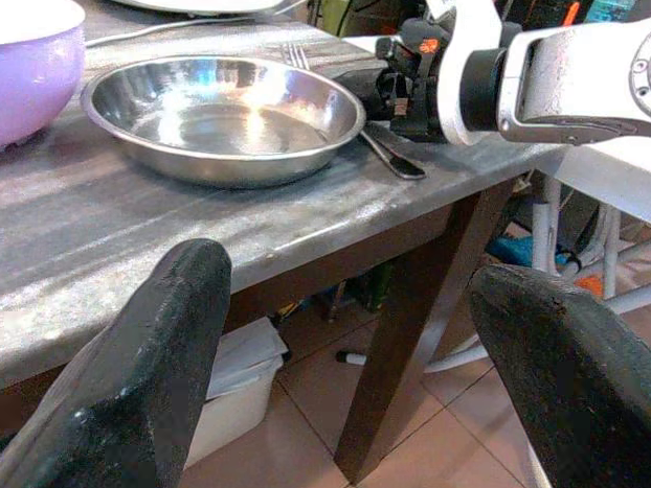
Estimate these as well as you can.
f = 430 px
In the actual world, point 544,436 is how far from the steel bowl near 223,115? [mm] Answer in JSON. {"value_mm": 261}
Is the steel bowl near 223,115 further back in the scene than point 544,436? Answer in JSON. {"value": true}
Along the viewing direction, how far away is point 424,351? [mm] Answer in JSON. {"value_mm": 551}
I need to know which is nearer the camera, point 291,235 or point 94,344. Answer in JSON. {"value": "point 94,344"}
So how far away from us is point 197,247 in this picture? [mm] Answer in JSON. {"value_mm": 90}
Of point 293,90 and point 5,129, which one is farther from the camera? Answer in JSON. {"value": "point 293,90"}
